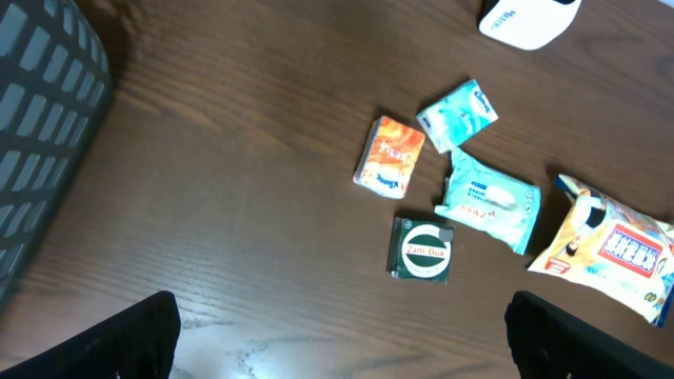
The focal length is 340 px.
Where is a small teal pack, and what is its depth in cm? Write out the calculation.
Position in the image: (453, 120)
Edge pixels: (429, 135), (486, 98)
Apparent span = sqrt((486 - 429)^2 + (135 - 98)^2) = 68 px
Physical span: about 7.6 cm
Distance from the camera = focal length * physical span / apparent span = 340 * 7.6 / 68 = 38.0 cm
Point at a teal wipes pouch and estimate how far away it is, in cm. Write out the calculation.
Position in the image: (492, 201)
Edge pixels: (447, 181), (534, 223)
Apparent span = sqrt((534 - 447)^2 + (223 - 181)^2) = 97 px
Physical span: about 11.2 cm
Distance from the camera = focal length * physical span / apparent span = 340 * 11.2 / 97 = 39.3 cm
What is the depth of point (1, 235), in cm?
23.8
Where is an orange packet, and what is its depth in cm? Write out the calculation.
Position in the image: (382, 175)
Edge pixels: (376, 192), (402, 124)
Apparent span = sqrt((402 - 376)^2 + (192 - 124)^2) = 73 px
Physical span: about 7.5 cm
Distance from the camera = focal length * physical span / apparent span = 340 * 7.5 / 73 = 34.9 cm
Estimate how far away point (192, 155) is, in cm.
33.5
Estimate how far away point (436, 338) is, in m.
0.388
